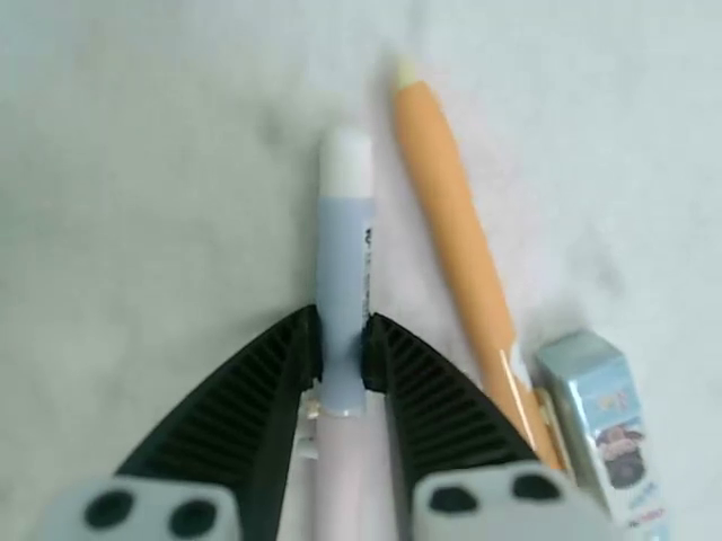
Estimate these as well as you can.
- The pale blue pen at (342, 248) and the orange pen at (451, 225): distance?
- 25 millimetres
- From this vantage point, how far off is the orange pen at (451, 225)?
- 114 millimetres
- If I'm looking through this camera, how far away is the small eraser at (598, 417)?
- 117 millimetres
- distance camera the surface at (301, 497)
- 137 millimetres
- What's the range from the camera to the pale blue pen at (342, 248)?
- 115 millimetres
